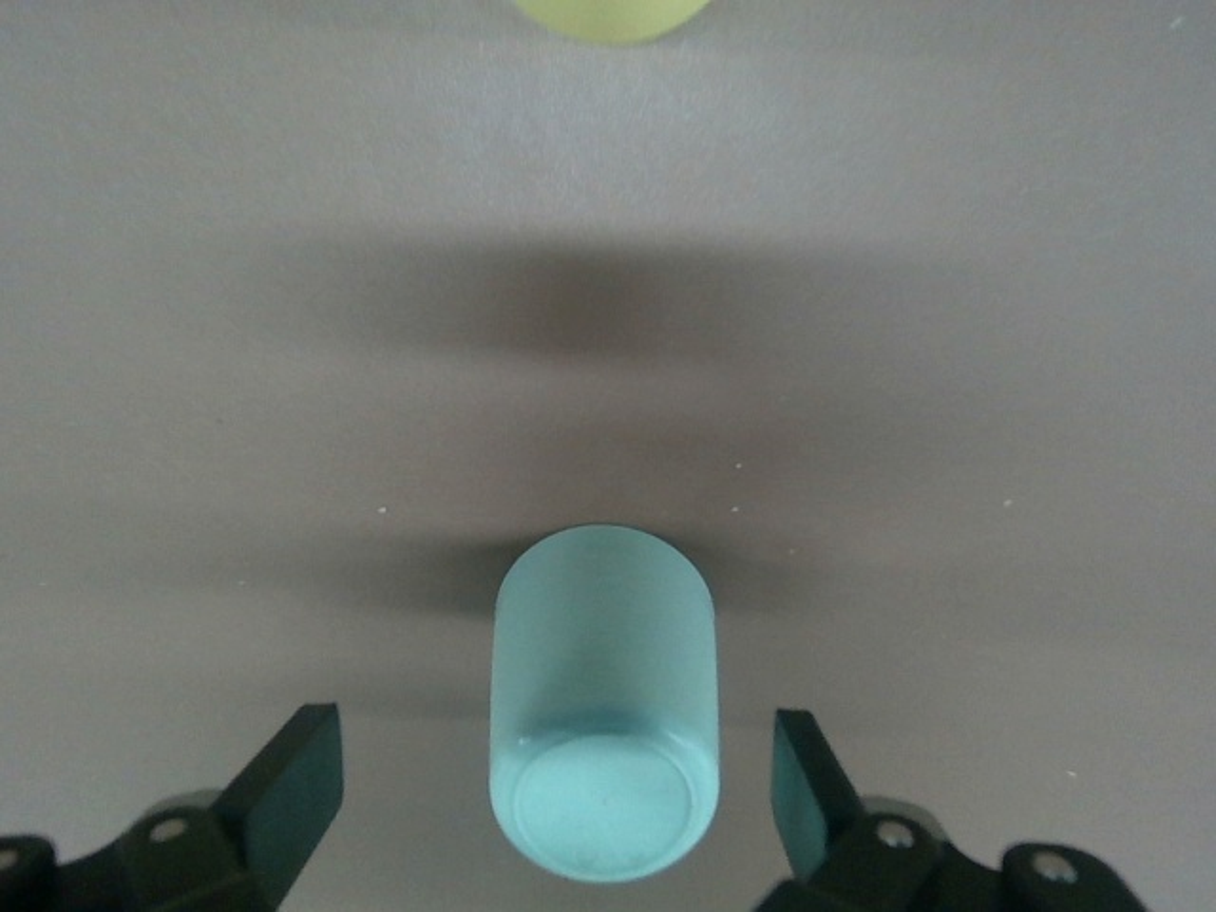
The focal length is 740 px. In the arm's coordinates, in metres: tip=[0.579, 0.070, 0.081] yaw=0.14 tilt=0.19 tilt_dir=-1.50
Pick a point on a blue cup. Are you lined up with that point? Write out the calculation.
Blue cup: pixel (605, 654)
Where the gripper would land: (570, 666)
Offset right in the image ≈ 0.008 m
Offset up in the image ≈ -0.001 m
Image right, in the arm's axes = (cos(yaw), sin(yaw)) = (cos(0.14), sin(0.14)) = (0.990, 0.140)
Image up, in the arm's axes = (-sin(yaw), cos(yaw)) = (-0.140, 0.990)
Move = offset right · image right + offset up · image up = 0.008 · (0.990, 0.140) + (-0.001) · (-0.140, 0.990) = (0.008, 0.000) m
New position = tip + move = (0.579, 0.070) + (0.008, 0.000) = (0.587, 0.070) m
Distance to move = √(0.008² + 0.000²) = 0.008 m
Lined up (within 0.02 m)? 0.008 < 0.02, so yes
